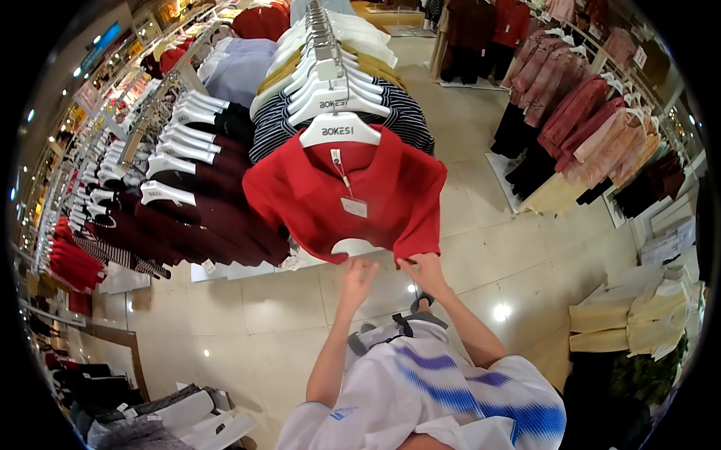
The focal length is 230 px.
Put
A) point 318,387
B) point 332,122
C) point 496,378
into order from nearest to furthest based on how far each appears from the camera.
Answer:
point 496,378 < point 332,122 < point 318,387

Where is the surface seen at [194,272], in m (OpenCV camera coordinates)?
(-1.377, 0.352, 1.461)

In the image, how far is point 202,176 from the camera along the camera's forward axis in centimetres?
40.0

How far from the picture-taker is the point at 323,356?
0.431 meters

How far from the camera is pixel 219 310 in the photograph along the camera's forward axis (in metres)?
1.395

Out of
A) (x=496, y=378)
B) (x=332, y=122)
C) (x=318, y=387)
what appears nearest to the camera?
(x=496, y=378)

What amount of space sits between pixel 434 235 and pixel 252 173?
40.7 cm

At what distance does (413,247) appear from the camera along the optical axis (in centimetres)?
49.5

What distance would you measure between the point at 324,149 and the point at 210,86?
0.640m

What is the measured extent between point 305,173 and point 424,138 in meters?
0.267

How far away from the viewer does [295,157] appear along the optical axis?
1.181ft

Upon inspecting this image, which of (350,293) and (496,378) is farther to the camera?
(350,293)

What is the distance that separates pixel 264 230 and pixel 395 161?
1.092ft

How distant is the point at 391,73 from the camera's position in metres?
0.525

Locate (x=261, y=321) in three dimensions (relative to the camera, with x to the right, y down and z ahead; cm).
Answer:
(-72.0, 64.2, 140.2)

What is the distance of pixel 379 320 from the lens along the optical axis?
137.2cm

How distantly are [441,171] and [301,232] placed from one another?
15.21 inches

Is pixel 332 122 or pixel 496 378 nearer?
pixel 496 378

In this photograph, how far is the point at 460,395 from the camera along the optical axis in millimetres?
211

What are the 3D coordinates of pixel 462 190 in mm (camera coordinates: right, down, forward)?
(866, -345, 1916)

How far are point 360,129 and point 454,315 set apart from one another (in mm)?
394

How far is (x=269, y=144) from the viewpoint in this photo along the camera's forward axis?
423mm
